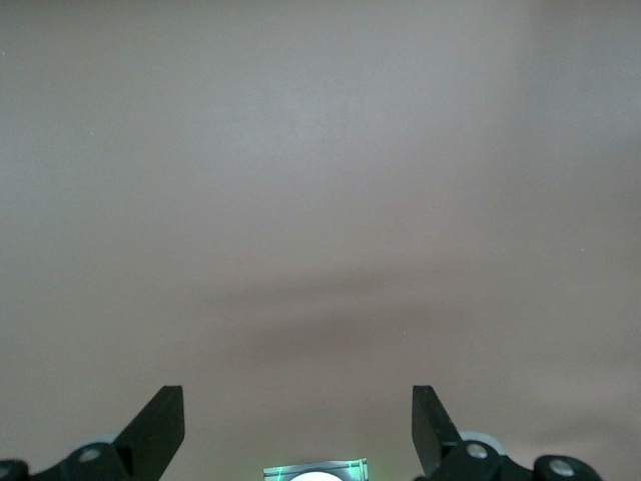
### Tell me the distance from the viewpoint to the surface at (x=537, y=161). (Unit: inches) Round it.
about 26 in

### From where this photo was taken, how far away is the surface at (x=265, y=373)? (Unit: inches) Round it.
about 28 in

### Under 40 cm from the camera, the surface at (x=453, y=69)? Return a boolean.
false

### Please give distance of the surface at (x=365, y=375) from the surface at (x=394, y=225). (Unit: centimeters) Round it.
about 28 cm

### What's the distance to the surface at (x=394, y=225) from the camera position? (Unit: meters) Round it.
about 0.66 m

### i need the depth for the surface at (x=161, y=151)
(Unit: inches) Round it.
about 25 in

